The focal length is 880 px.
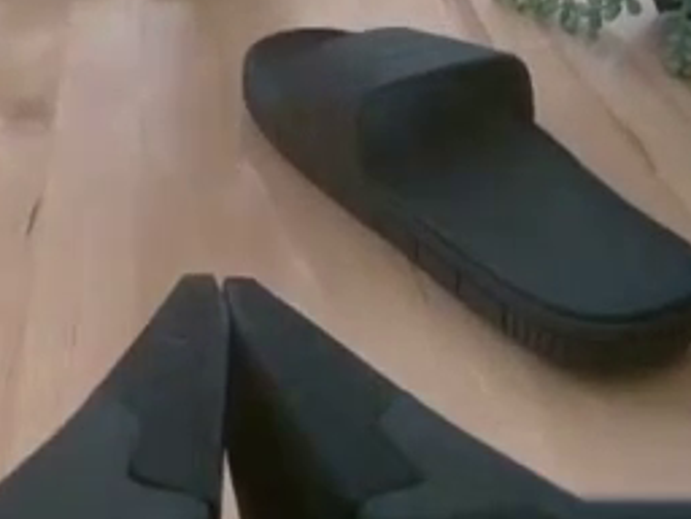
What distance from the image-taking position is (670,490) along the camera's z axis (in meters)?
0.311

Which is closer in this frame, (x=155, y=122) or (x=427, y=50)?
(x=427, y=50)

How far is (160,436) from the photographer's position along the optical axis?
65 millimetres

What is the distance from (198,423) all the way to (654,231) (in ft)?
1.037

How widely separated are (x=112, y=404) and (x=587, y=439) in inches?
10.79

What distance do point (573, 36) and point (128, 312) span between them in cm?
31.6

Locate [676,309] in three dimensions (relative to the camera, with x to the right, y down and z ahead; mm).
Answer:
(109, 16, 332)

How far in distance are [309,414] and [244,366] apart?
1.5cm

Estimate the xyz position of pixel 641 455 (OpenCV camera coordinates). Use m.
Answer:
(0.092, 0.063, 0.319)

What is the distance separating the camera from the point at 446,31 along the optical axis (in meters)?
0.528

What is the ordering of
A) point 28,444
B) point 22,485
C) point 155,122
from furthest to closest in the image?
point 155,122, point 28,444, point 22,485

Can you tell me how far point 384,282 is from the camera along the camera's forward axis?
369mm

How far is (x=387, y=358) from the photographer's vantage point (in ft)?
1.117

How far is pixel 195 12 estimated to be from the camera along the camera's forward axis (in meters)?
0.535

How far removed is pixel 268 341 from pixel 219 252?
293mm

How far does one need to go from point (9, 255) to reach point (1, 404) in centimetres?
8.2

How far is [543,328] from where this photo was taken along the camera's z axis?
0.334 m

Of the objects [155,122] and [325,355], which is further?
[155,122]

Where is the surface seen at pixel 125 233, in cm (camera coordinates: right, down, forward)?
(-9.7, -1.1, 38.0)

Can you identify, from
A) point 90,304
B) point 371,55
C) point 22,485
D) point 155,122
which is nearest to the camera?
point 22,485

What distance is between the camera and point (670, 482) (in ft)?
1.028

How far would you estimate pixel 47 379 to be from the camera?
1.040 ft

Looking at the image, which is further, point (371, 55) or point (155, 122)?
point (155, 122)
